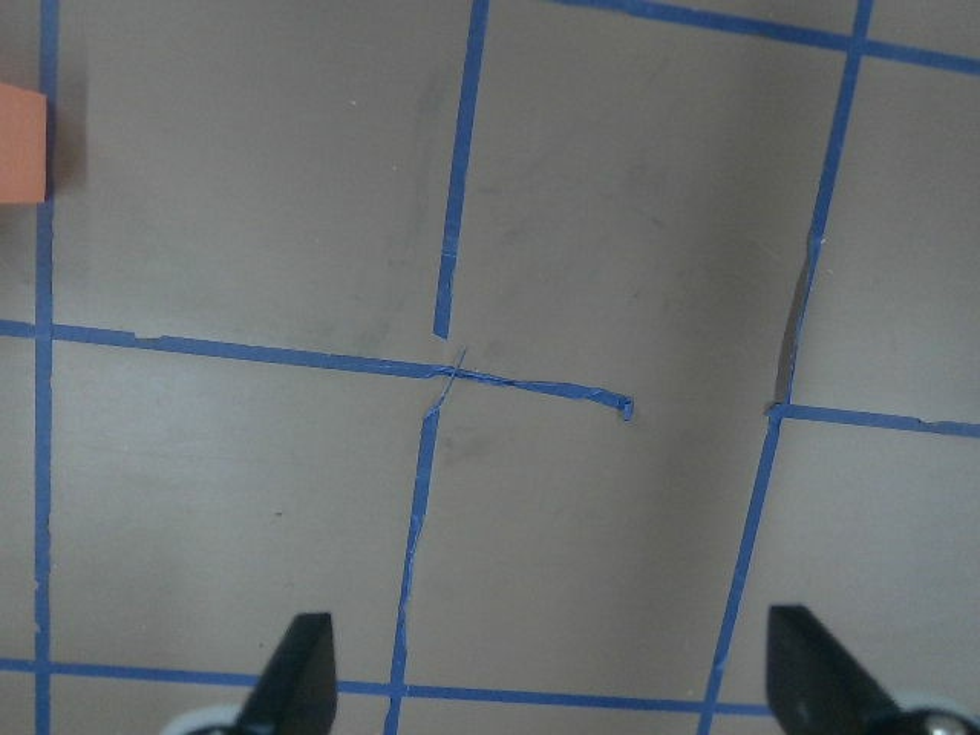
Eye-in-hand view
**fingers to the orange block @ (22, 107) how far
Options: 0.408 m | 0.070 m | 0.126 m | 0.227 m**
0.408 m

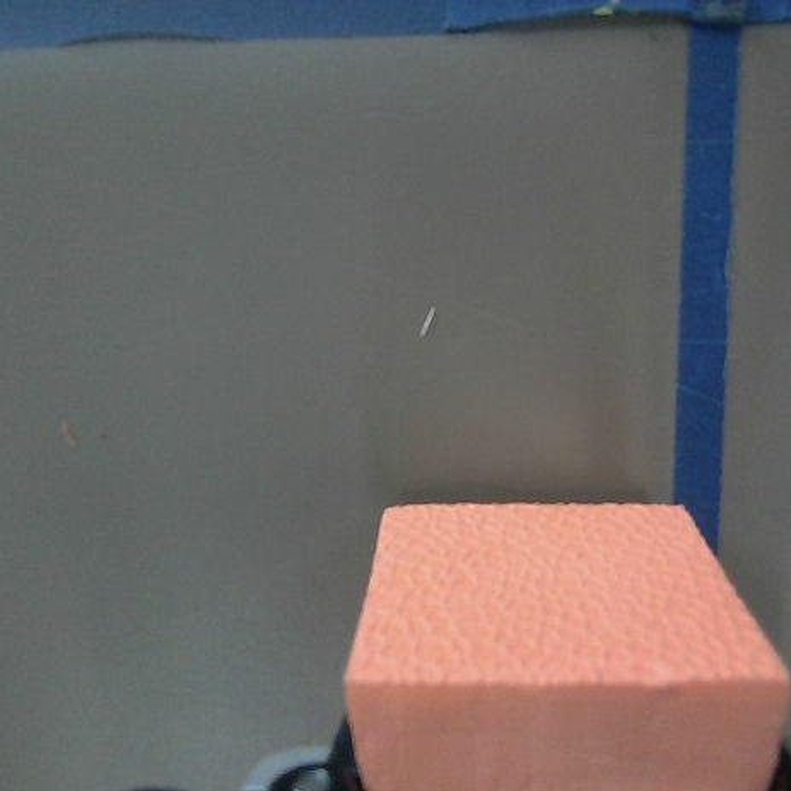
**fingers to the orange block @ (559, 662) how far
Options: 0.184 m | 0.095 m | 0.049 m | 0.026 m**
0.049 m

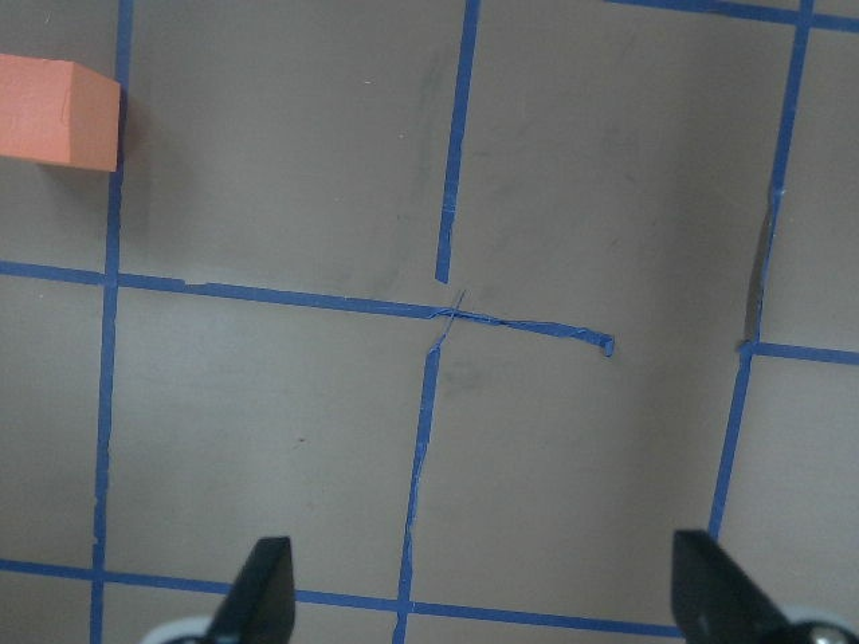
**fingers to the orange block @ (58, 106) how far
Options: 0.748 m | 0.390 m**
0.390 m

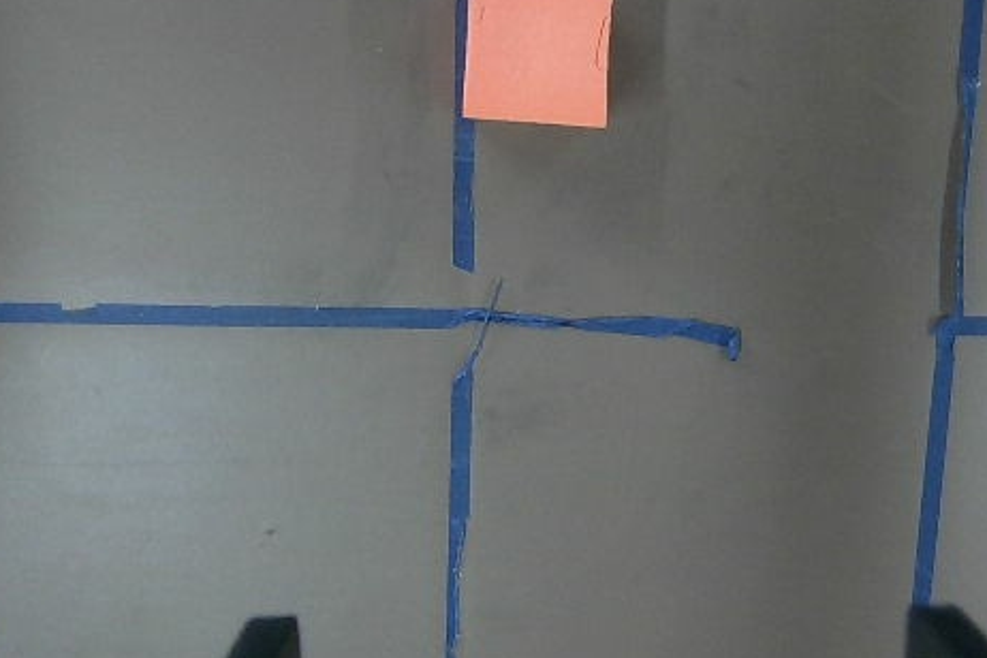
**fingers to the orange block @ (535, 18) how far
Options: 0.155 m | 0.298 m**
0.298 m

